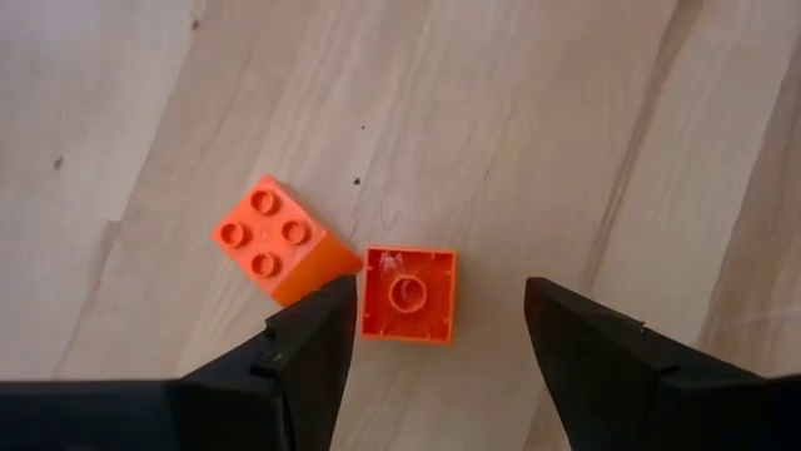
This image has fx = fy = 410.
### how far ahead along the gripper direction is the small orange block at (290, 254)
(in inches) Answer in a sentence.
The approach-axis offset between the TCP and the small orange block at (290, 254) is 1.5 in.

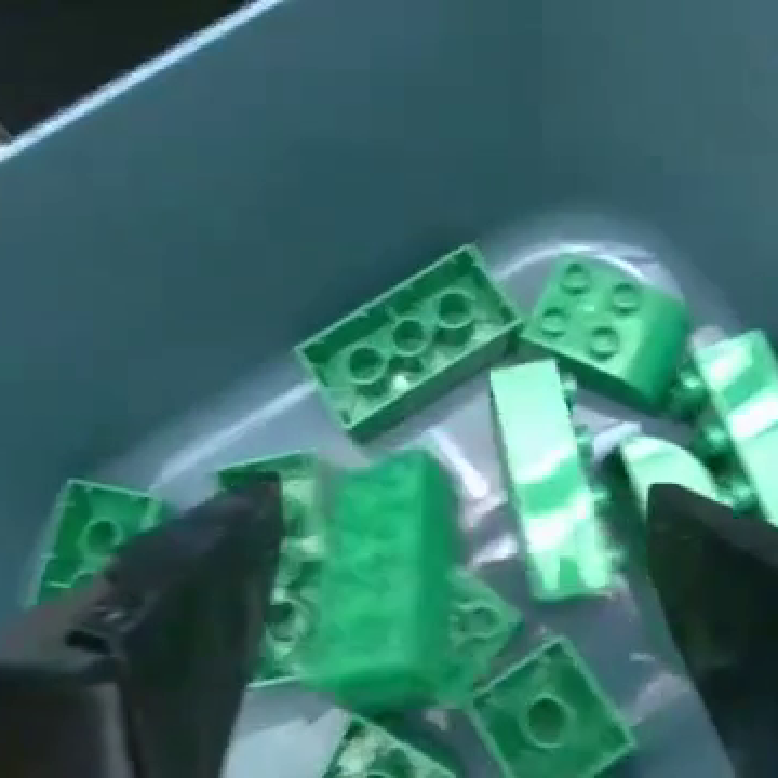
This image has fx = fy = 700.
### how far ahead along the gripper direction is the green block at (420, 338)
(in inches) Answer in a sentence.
The approach-axis offset between the TCP and the green block at (420, 338) is 4.6 in.

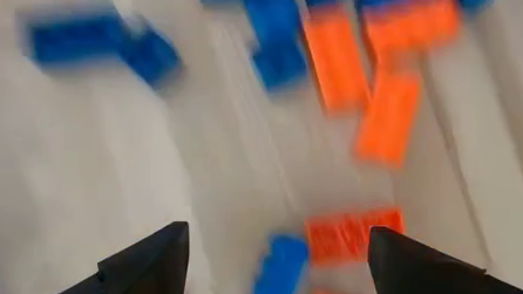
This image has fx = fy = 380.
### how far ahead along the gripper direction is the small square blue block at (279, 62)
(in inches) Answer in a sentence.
The approach-axis offset between the TCP and the small square blue block at (279, 62) is 6.9 in.

